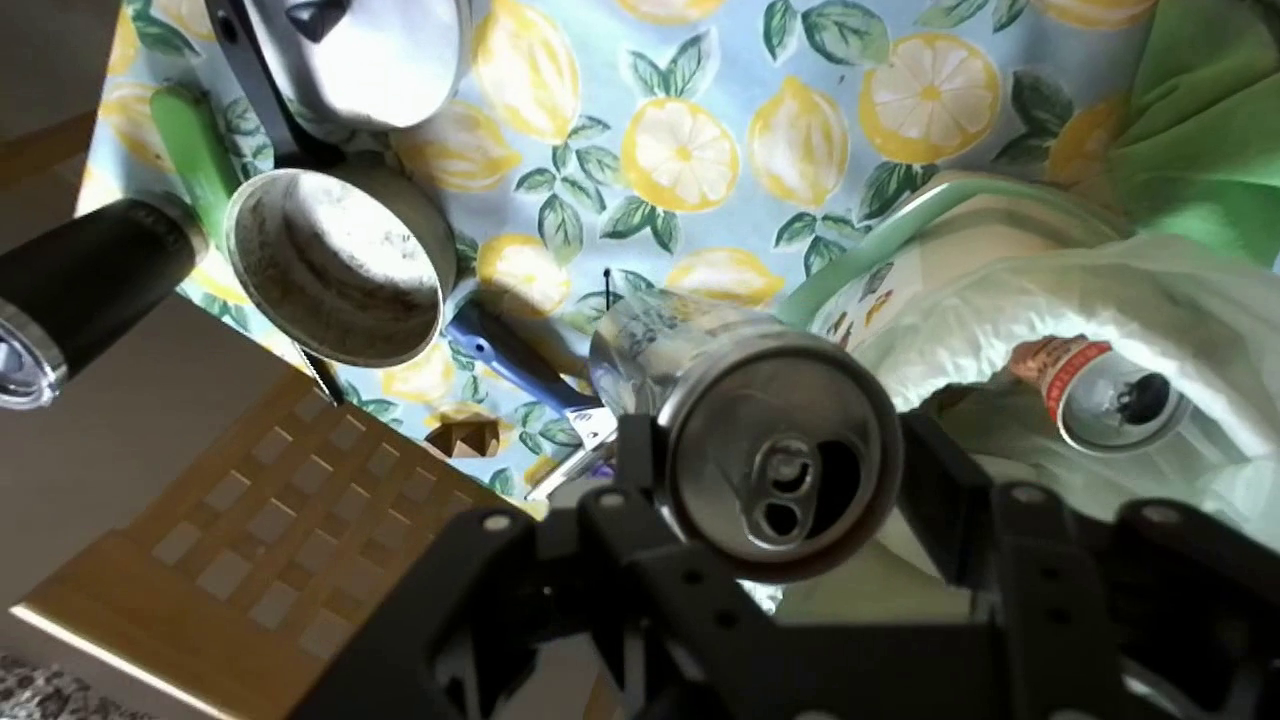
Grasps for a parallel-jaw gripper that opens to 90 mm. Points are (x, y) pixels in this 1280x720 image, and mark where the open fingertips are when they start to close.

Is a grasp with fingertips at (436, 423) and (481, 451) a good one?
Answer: No

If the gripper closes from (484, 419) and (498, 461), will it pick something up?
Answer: Yes

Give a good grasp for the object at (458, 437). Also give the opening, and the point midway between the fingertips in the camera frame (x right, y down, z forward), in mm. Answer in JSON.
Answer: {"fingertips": [[415, 432], [501, 437]], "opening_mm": 87, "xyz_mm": [-173, 64, 677]}

